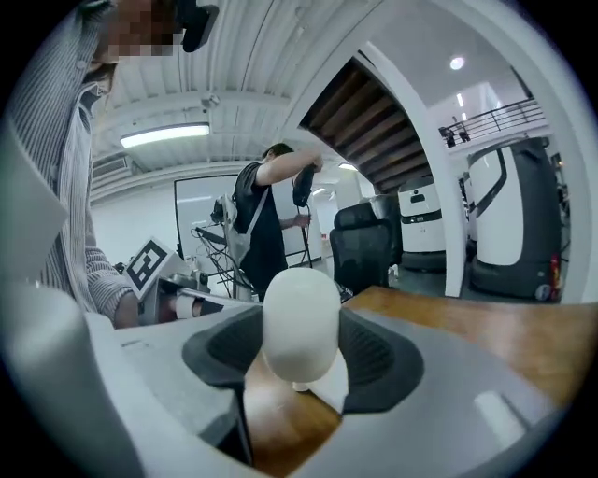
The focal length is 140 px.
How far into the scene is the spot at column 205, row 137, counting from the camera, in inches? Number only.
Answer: 69.8
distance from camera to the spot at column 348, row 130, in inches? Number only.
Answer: 72.5
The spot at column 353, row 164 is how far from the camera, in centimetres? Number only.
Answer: 242.3
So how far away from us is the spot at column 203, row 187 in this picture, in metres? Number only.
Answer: 1.077
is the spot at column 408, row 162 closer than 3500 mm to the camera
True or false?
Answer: true
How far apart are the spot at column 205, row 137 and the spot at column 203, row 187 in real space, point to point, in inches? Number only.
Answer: 61.4
